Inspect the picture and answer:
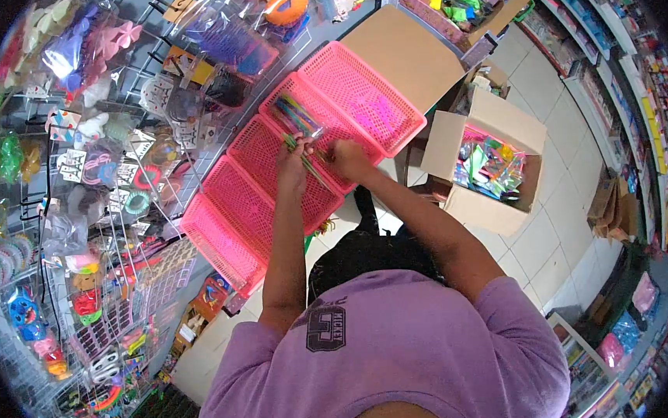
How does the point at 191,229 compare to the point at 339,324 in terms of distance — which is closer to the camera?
the point at 339,324

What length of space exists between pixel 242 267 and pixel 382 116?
1.847 feet

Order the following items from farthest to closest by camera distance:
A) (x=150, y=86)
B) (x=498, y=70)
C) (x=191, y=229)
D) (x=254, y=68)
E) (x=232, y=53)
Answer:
(x=498, y=70) → (x=191, y=229) → (x=254, y=68) → (x=232, y=53) → (x=150, y=86)

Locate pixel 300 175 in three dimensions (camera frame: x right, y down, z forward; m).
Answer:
(-0.061, -0.061, 0.435)

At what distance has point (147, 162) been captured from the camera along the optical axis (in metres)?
0.29

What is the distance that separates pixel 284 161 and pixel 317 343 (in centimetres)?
31.9

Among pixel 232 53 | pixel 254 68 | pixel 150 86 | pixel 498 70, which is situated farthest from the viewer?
pixel 498 70

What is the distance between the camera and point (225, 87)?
0.35m

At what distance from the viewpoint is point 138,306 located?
25.13 inches

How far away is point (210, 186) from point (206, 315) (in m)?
1.22

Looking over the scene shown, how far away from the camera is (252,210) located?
0.61 meters

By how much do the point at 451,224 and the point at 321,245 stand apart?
0.98 m

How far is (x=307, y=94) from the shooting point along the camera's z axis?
1.812 feet

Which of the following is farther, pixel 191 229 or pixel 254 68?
pixel 191 229

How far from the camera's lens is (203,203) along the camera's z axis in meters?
0.62

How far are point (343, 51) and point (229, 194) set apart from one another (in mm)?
481

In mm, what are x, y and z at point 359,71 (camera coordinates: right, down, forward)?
(65, -347, 529)

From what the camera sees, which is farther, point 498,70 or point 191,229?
point 498,70

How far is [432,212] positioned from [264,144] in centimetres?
41.2

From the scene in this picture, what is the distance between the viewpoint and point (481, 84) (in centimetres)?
96.4

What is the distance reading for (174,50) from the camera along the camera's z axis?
0.694 ft

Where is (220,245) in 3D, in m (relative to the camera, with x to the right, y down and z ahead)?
(-0.337, 0.109, 0.649)

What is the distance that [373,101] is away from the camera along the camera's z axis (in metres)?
0.54
